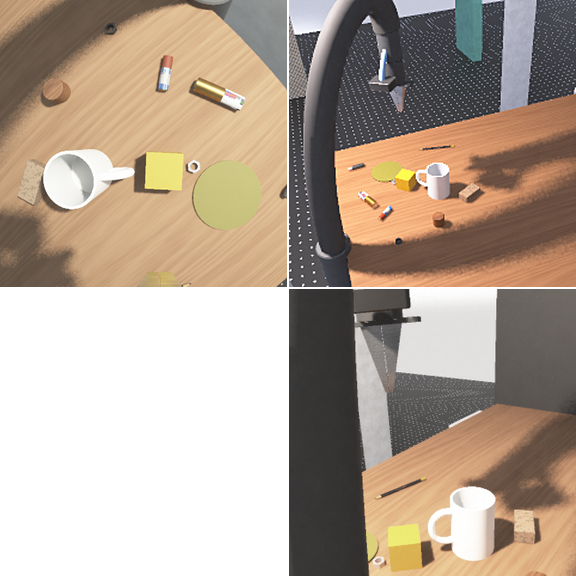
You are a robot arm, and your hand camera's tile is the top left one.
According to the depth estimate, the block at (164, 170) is 30.9 centimetres from the camera.
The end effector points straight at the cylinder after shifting 14.1 centimetres to the left and 12.8 centimetres up.
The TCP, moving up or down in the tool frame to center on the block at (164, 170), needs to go 2.1 centimetres up.
